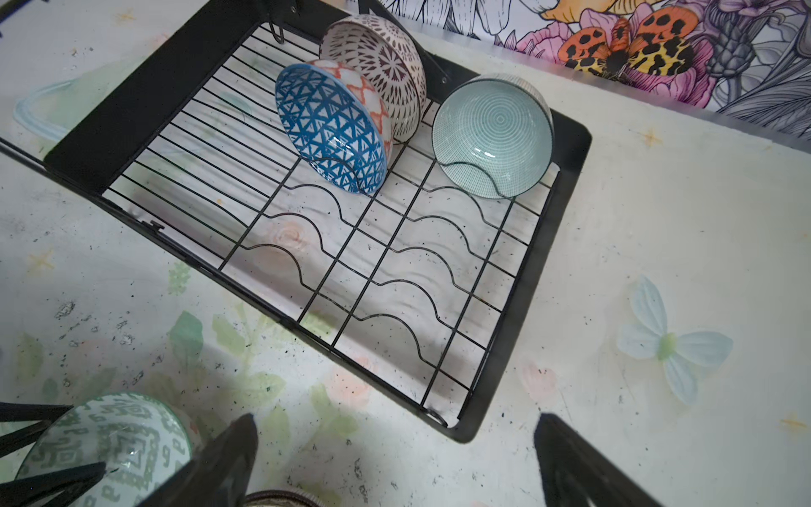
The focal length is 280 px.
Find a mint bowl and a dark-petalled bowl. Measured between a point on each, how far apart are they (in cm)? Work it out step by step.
Mint bowl: at (491, 131), depth ≈ 27.8 cm
Dark-petalled bowl: at (385, 66), depth ≈ 29.6 cm
Difference in the image plane ≈ 12.7 cm
Depth difference = 29.6 - 27.8 = 1.8 cm
Straight-line distance = √(difference in the image plane² + depth difference²) = √(12.7² + 1.8²) = 12.8 cm
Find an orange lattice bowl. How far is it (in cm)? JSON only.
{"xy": [373, 94], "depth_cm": 22.2}
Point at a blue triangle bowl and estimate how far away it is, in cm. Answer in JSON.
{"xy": [334, 127], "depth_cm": 29.6}
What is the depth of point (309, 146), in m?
0.294
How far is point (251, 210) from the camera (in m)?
0.303
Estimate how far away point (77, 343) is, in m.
0.267
